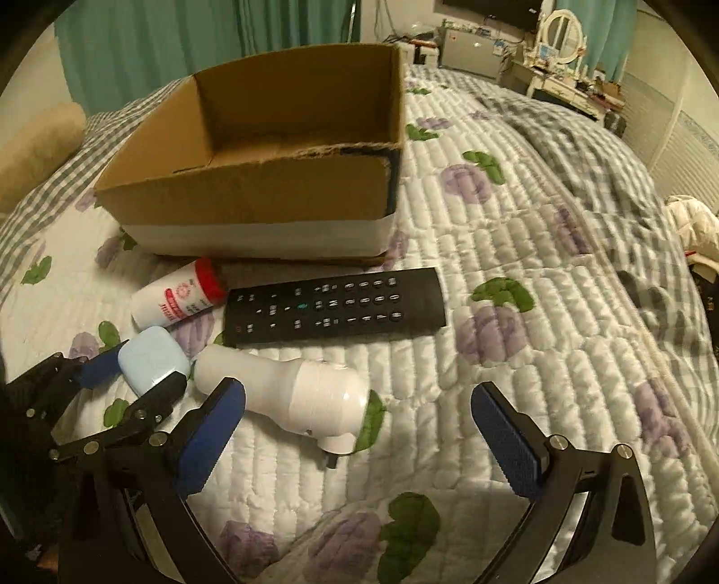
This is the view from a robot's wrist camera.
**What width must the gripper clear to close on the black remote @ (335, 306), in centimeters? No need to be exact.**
That'd be about 4 cm.

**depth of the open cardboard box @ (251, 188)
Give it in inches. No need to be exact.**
Looks like 5 in.

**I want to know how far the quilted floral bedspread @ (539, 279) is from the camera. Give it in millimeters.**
It's about 150 mm away.

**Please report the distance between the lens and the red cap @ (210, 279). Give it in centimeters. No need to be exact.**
Estimated at 17 cm.

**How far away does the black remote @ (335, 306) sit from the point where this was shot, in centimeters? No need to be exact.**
It's 17 cm away.

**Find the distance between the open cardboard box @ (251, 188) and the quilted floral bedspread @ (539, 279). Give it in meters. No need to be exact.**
About 0.18 m.

